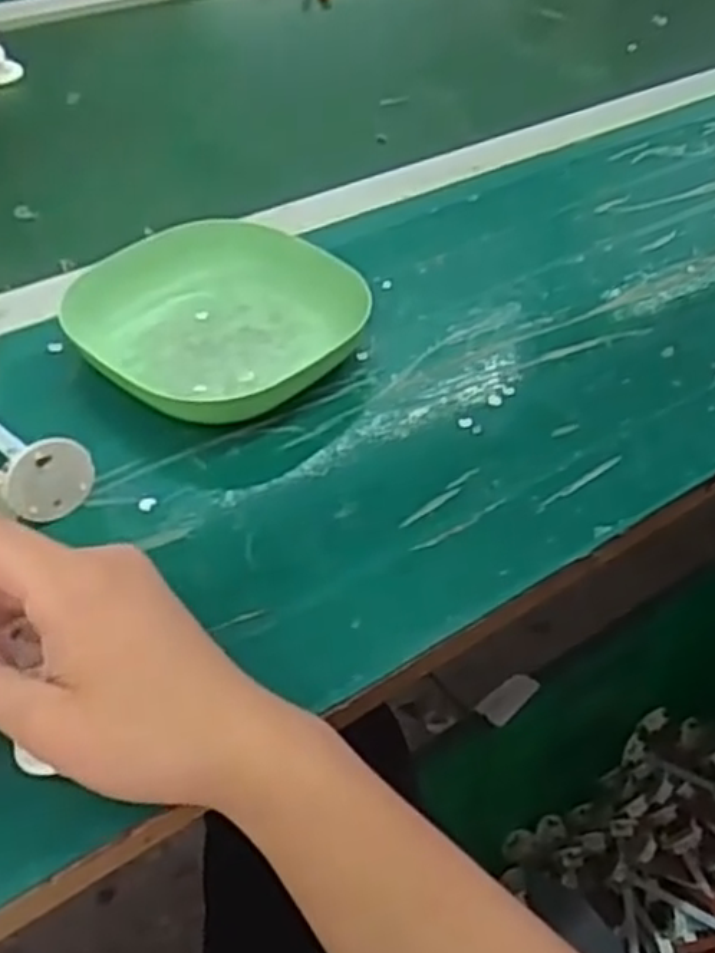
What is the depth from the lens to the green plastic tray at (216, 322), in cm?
51.7
